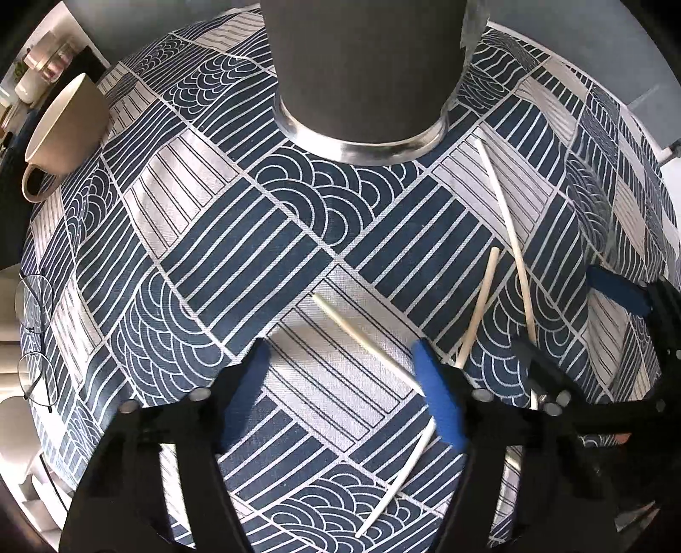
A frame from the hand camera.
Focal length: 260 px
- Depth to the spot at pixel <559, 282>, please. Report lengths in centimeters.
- 12.9 centimeters
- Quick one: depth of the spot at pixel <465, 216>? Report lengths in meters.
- 0.135 meters
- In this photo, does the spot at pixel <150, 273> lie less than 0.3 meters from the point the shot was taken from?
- yes
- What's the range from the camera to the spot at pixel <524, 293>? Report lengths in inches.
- 5.0 inches
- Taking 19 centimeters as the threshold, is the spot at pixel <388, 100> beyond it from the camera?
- no
